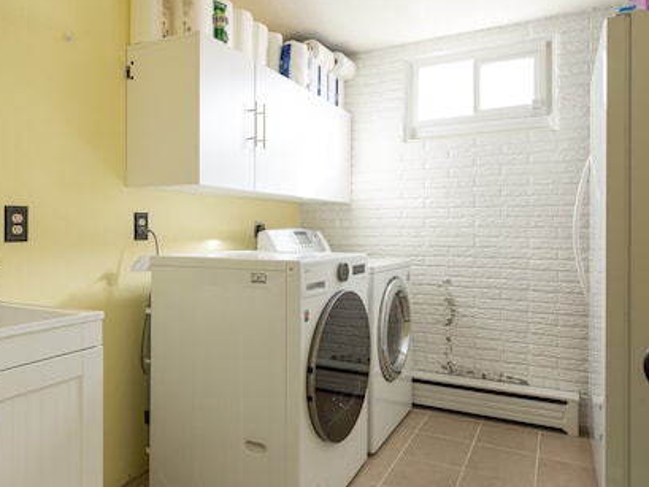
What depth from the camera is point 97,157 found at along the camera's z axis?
2035 mm

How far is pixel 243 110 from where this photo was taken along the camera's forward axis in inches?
88.7

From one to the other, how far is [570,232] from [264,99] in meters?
1.97

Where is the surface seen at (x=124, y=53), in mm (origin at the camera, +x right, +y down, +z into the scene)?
(-920, -881, 2127)

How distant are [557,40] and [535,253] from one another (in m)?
1.32

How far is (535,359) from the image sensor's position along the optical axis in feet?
9.51

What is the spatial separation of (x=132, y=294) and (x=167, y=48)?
114 cm

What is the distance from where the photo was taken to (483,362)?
304 centimetres

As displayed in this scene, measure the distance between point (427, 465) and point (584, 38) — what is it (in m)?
2.59

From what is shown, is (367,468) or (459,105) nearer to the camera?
(367,468)

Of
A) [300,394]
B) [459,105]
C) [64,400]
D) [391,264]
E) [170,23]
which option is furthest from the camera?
[459,105]

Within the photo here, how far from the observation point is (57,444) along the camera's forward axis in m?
1.33

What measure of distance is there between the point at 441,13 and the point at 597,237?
65.5 inches

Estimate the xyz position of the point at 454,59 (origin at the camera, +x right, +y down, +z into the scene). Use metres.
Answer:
(0.89, -1.27, 3.13)

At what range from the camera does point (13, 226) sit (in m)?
1.73

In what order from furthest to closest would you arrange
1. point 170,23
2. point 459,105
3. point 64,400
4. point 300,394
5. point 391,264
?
point 459,105 > point 391,264 > point 170,23 > point 300,394 > point 64,400

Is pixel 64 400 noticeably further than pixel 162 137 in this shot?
No

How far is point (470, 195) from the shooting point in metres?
3.05

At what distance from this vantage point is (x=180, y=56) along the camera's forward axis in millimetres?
2003

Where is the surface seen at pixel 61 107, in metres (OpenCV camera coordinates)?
(-1.07, -0.56, 1.89)

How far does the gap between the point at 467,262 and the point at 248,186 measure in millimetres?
1582

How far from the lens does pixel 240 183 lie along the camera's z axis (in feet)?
7.39

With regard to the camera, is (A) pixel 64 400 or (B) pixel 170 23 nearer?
(A) pixel 64 400
